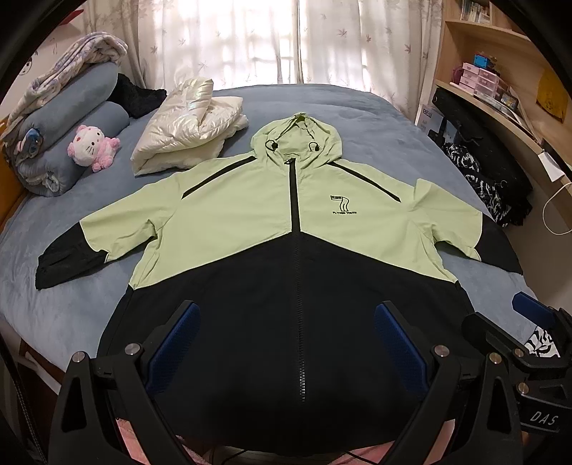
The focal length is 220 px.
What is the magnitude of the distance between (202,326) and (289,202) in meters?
0.27

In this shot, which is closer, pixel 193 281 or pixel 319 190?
pixel 193 281

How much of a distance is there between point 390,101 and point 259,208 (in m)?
1.24

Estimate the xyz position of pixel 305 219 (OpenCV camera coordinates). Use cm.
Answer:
(3.7, -4.1, 39.2)

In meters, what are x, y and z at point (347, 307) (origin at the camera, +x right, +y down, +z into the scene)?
(0.084, 0.087, 0.277)

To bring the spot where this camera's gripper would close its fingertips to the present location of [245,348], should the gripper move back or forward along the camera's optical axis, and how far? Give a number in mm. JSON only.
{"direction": "forward", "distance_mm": 107}

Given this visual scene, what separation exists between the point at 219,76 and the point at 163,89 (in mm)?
357

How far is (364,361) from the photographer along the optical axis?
0.735 ft

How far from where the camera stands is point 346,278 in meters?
0.31

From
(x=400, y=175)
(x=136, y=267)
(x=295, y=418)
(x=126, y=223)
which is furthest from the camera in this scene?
(x=400, y=175)

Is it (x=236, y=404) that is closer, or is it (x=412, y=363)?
(x=412, y=363)

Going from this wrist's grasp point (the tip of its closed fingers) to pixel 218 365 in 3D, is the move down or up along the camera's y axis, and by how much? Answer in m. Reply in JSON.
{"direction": "down", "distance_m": 0.109}

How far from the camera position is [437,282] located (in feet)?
0.94

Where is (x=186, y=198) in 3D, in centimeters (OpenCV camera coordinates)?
(-20.2, -9.1, 41.6)

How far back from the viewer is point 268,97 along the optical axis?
2.870ft

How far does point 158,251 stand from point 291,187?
28.6cm

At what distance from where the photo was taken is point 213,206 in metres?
0.40

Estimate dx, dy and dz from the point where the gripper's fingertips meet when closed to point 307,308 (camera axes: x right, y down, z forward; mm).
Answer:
(30, 51, 147)

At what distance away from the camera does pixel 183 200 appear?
16.15 inches

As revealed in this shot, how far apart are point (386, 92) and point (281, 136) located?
3.277 feet

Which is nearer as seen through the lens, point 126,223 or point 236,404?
point 236,404

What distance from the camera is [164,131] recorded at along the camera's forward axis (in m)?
0.43

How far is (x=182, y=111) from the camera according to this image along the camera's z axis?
44.6cm

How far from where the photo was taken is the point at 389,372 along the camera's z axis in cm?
21.0

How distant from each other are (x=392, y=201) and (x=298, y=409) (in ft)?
1.38

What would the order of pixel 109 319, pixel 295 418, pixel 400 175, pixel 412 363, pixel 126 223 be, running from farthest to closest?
1. pixel 400 175
2. pixel 126 223
3. pixel 109 319
4. pixel 295 418
5. pixel 412 363

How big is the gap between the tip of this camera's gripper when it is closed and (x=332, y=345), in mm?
154
